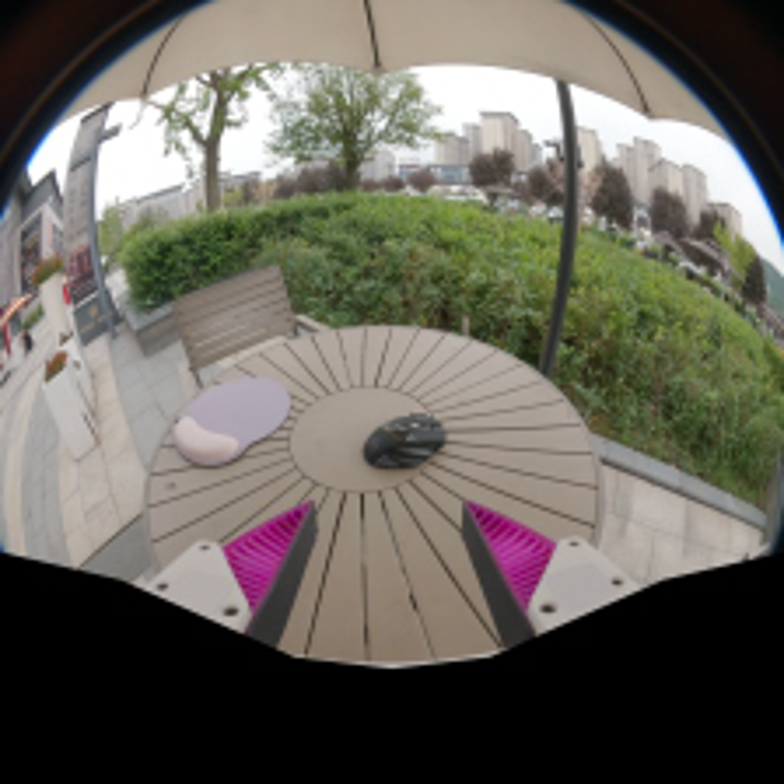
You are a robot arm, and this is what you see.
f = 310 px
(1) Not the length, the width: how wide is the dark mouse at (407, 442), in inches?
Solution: 2.9 inches
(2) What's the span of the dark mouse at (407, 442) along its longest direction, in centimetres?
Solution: 11.6 centimetres
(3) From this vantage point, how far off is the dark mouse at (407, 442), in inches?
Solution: 17.5 inches
